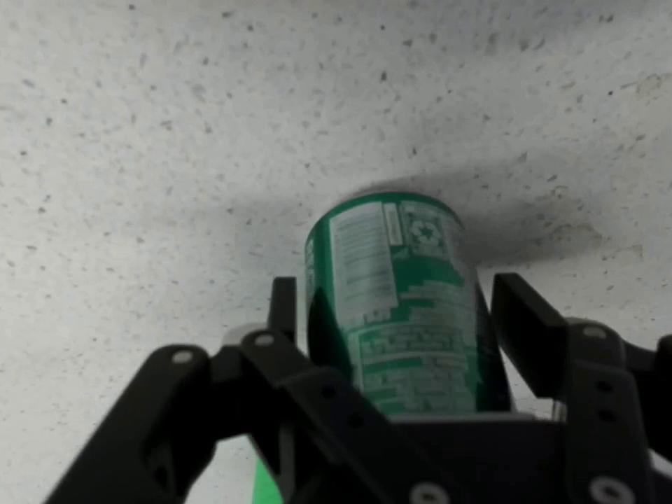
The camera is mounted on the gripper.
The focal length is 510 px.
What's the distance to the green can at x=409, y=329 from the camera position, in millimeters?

~134 millimeters

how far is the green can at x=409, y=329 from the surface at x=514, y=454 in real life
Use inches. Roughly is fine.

~2 inches

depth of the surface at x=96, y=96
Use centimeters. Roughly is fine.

~14 centimeters

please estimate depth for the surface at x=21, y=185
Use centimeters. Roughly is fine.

~16 centimeters

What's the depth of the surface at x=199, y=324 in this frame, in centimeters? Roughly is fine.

~22 centimeters

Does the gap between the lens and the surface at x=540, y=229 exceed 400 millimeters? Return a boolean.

false

